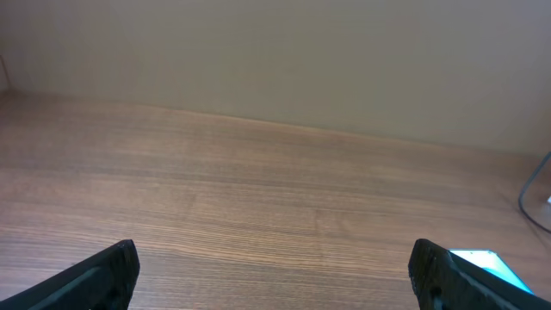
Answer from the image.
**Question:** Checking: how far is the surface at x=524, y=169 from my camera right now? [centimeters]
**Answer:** 60.6 cm.

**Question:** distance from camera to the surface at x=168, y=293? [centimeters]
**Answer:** 25.4 cm.

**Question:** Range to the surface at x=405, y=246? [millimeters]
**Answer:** 350 mm.

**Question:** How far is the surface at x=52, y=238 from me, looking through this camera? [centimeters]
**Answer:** 28.6 cm.

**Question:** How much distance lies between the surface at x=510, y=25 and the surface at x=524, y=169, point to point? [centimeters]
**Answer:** 30.5 cm.

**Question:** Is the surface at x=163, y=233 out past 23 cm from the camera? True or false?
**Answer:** True.

